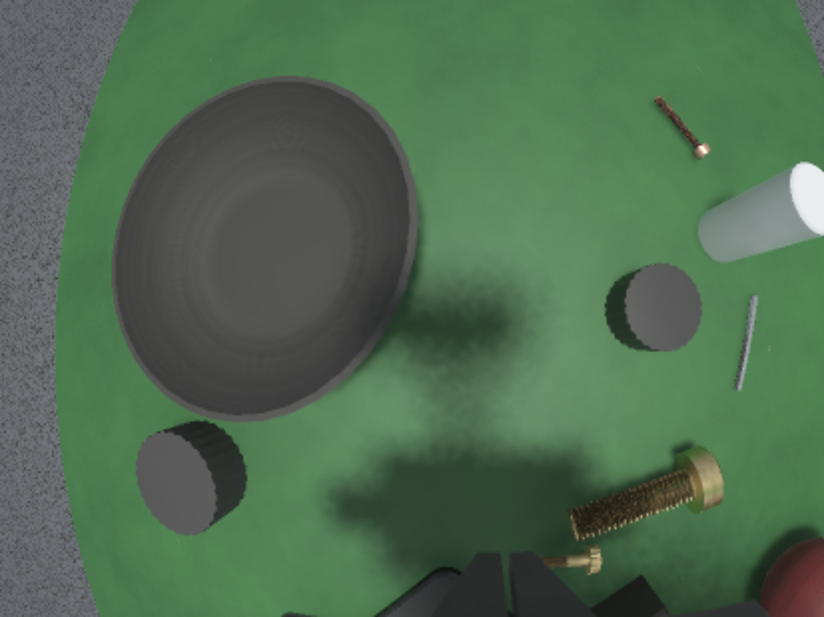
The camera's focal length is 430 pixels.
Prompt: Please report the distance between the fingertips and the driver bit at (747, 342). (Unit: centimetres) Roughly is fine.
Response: 16 centimetres.

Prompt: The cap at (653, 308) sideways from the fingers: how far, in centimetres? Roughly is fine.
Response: Right by 6 centimetres.

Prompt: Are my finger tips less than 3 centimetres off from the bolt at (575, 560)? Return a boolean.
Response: False

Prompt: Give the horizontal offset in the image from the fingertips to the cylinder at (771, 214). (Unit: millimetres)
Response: Right by 102 millimetres.

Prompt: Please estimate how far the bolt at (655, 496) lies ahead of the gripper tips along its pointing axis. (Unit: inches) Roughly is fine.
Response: 2 inches.

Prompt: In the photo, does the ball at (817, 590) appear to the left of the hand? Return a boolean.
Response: False

